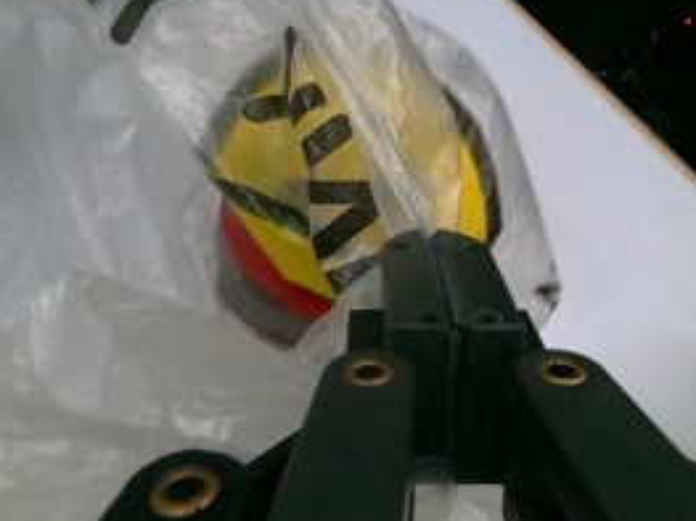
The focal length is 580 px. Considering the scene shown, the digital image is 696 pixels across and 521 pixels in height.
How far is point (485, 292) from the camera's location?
0.086 m

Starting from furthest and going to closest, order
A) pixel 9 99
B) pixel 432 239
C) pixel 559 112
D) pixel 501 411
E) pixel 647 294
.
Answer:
pixel 559 112, pixel 647 294, pixel 9 99, pixel 432 239, pixel 501 411

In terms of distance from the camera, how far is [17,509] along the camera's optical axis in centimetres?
17.6

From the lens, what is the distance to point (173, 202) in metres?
0.241

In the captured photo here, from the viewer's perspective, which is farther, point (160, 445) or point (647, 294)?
point (647, 294)

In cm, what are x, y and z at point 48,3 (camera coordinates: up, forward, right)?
(12.6, 28.4, -14.6)

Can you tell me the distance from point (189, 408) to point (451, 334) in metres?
0.144

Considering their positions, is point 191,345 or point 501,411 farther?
point 191,345

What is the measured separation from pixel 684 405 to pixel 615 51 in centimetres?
146.0

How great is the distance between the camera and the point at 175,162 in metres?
0.248

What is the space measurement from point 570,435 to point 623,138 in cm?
39.2

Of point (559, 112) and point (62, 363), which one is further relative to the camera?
point (559, 112)

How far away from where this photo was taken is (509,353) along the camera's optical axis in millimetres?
76

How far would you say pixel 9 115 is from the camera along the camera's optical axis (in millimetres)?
251

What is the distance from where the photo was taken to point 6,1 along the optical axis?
0.929 feet

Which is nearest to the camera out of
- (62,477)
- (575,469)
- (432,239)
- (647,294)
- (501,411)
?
(575,469)

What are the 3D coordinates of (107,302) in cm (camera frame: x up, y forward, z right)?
(-1.5, 21.5, -8.7)

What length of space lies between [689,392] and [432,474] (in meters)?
0.241

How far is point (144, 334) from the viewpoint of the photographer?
0.211m

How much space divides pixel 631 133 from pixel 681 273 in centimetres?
12.9

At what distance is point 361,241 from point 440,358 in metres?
0.058

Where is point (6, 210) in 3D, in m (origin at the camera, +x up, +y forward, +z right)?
(0.020, 0.228, -0.131)

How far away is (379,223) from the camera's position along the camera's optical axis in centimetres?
13.0
